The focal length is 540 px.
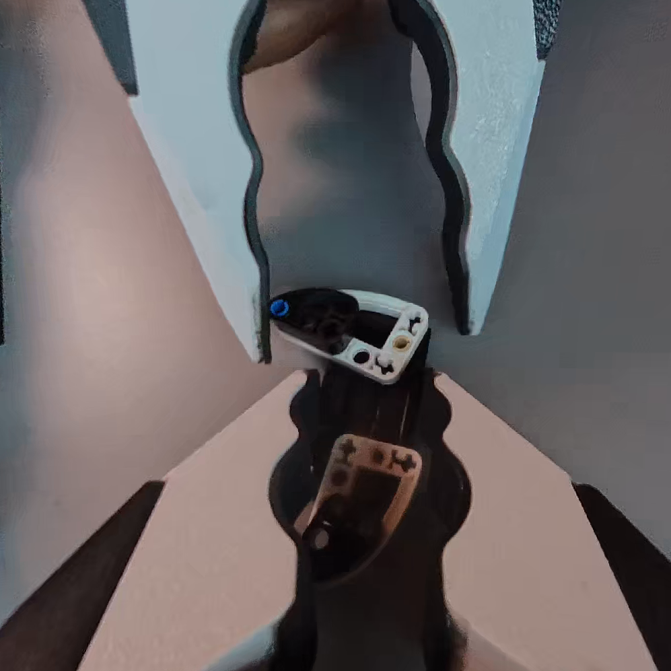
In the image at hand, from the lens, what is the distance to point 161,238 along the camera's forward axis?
7.57 inches

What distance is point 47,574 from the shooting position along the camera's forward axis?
146 mm

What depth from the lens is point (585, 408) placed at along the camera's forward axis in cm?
14.5

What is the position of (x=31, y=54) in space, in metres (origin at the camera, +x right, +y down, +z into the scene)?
(-0.114, -0.102, 0.240)

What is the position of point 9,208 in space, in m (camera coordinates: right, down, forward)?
(-0.111, -0.039, 0.207)

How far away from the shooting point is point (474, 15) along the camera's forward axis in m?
0.12

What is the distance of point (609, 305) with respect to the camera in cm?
15.7

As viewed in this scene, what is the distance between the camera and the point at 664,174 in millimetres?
175

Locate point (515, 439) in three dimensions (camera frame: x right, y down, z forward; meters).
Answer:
(0.036, 0.022, 0.102)

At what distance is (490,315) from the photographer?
0.16 m

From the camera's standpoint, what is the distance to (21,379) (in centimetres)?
17.5

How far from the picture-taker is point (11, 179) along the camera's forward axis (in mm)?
213
